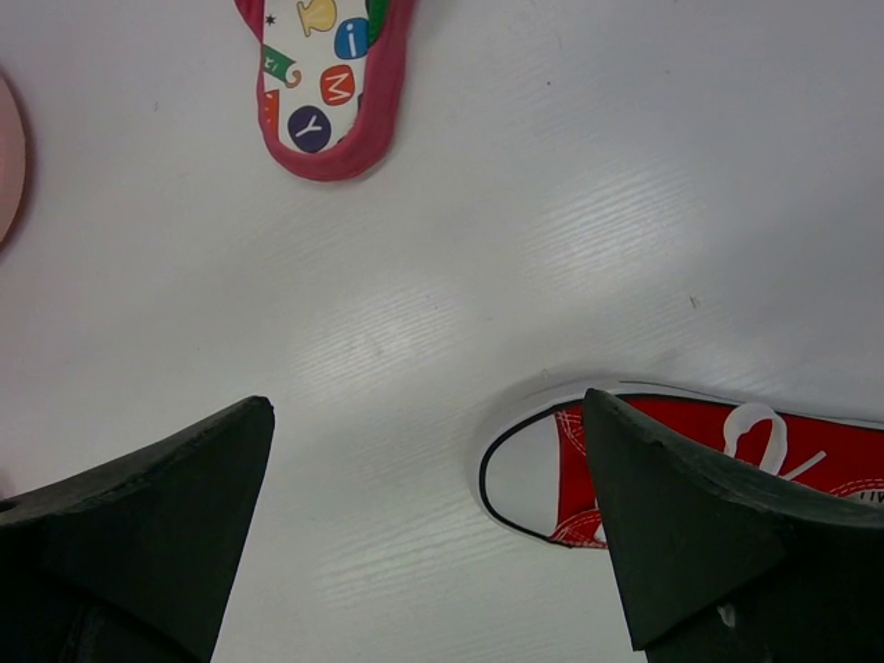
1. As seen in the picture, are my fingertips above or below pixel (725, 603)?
above
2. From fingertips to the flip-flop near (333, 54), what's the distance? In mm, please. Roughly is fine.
235 mm
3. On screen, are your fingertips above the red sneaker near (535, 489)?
yes
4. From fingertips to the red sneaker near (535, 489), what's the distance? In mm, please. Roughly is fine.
155 mm
